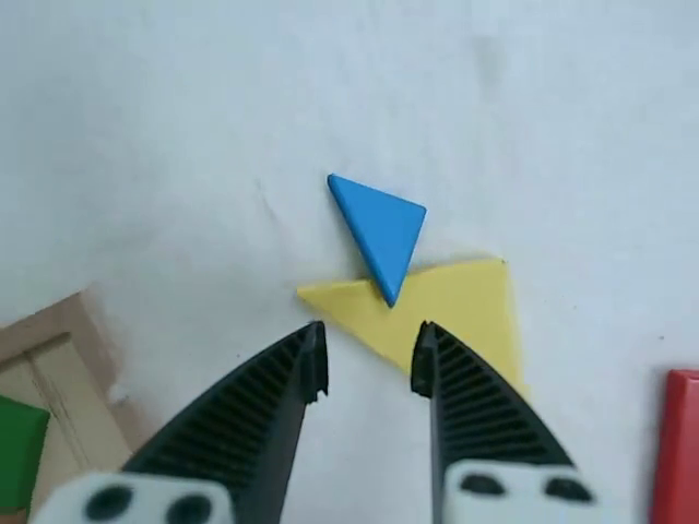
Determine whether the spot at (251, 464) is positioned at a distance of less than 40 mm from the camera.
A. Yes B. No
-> B. No
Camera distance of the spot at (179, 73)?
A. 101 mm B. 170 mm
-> B. 170 mm
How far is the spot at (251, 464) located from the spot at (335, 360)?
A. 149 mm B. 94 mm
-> B. 94 mm
